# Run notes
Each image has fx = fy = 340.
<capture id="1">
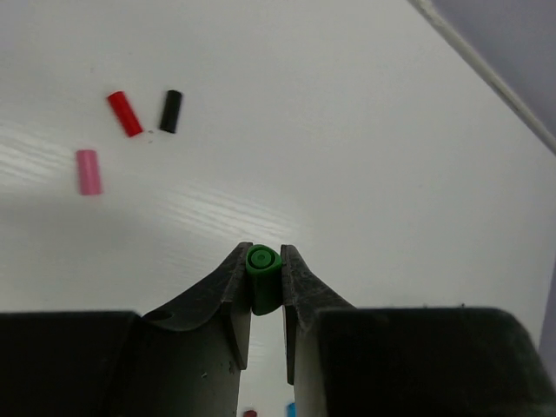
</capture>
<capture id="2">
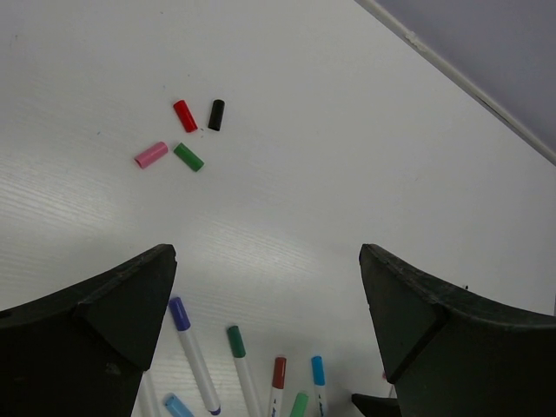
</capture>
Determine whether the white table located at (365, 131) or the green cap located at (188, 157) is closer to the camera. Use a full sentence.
Measured from the camera, the closer of the white table located at (365, 131) and the green cap located at (188, 157) is the green cap.
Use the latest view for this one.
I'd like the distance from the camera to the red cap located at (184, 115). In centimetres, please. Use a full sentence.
The red cap located at (184, 115) has a depth from the camera of 33.2 cm.
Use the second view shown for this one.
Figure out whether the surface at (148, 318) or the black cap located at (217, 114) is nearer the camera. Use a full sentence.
Checking the black cap located at (217, 114) against the surface at (148, 318), the one with less depth is the surface at (148, 318).
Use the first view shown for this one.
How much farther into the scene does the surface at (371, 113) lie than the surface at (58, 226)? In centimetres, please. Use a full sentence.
From the camera, the surface at (371, 113) is more distant than the surface at (58, 226) by 14.8 cm.
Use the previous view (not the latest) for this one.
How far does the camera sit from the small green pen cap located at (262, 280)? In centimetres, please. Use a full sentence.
The camera sees the small green pen cap located at (262, 280) at a depth of 11.6 cm.
